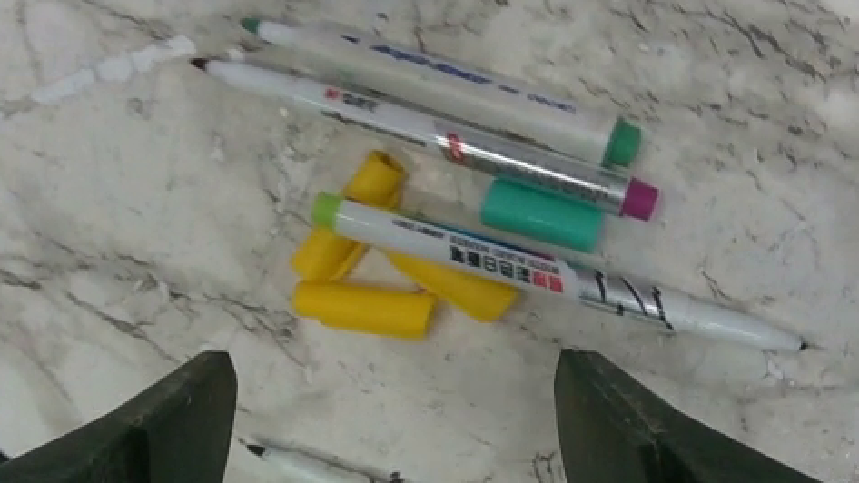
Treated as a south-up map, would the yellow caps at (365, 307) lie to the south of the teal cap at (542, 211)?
No

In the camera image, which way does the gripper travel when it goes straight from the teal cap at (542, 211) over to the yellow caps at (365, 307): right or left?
Left

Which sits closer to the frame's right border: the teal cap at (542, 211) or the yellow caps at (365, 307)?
The teal cap

